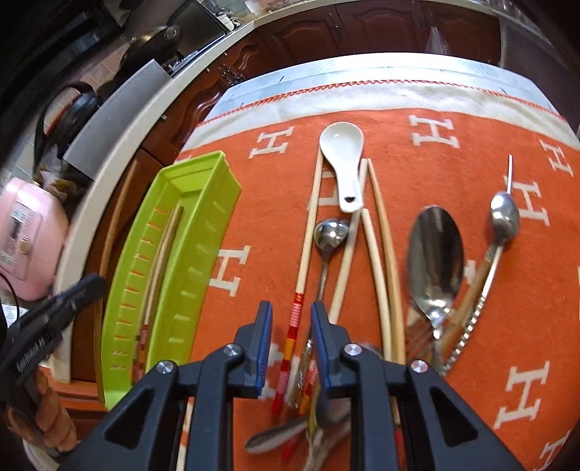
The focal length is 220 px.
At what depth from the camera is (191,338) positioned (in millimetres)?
171

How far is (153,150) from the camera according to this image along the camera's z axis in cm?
37.1

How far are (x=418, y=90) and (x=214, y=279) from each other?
309 mm

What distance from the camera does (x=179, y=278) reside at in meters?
0.154

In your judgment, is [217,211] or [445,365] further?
[217,211]

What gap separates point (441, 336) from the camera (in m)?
0.101

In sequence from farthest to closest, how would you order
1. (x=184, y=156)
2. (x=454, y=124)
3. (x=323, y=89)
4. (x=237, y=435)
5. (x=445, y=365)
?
1. (x=184, y=156)
2. (x=323, y=89)
3. (x=454, y=124)
4. (x=237, y=435)
5. (x=445, y=365)

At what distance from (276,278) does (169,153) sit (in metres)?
0.433

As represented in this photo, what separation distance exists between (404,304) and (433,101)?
222 millimetres

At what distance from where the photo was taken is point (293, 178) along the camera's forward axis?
196 millimetres

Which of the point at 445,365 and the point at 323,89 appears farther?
the point at 323,89

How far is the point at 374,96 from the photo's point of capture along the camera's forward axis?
0.657 feet

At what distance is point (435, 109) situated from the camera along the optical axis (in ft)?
0.531

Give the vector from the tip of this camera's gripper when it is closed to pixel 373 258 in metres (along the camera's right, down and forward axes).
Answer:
(0.052, -0.031, 0.006)

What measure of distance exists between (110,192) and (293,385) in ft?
1.320

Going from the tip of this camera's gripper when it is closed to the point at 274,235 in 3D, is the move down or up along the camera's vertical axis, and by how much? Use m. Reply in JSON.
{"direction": "up", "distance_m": 0.048}

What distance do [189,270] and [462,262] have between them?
193 millimetres

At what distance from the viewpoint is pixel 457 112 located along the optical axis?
15.0cm

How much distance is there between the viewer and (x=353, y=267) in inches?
5.70

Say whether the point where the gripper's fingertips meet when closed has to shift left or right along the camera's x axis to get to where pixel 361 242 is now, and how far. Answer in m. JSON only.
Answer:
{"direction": "right", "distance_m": 0.048}

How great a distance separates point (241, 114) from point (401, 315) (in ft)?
1.102

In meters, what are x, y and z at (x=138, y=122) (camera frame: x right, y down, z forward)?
(-0.299, -0.251, 0.305)

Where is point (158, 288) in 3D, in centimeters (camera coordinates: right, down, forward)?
(-14.6, 4.3, 21.2)

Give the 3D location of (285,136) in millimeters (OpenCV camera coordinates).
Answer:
(-6, -126, 225)

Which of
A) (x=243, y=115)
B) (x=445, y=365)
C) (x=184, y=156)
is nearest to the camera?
(x=445, y=365)

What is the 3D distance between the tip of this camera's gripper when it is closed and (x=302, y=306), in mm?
21

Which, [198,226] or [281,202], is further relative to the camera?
[281,202]
